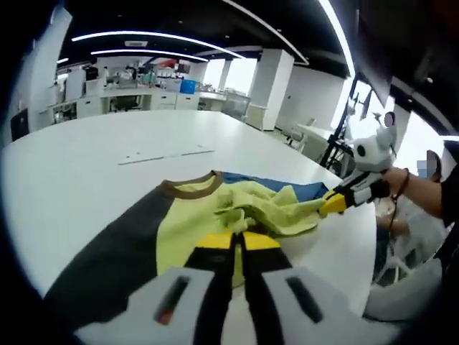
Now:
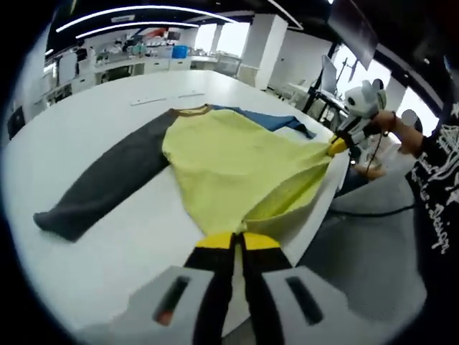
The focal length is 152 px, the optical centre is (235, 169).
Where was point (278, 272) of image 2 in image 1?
on the gripper
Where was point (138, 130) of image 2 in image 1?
[118, 220]
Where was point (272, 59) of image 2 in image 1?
[280, 97]
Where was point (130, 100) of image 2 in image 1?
[118, 151]
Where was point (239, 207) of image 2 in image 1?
out of view
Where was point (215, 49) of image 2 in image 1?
[223, 85]
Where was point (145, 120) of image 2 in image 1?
[130, 198]
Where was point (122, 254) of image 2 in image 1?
out of view
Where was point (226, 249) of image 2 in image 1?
on the gripper
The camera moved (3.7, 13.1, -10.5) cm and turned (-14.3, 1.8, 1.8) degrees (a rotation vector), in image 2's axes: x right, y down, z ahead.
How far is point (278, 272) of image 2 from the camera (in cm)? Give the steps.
Same point in image 1: it moves with the camera, so can't triangulate
Depth: about 6.0 cm
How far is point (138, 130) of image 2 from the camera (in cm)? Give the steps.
Same point in image 1: (118, 220)
Lens distortion: too large to triangulate
Depth: about 29.1 cm
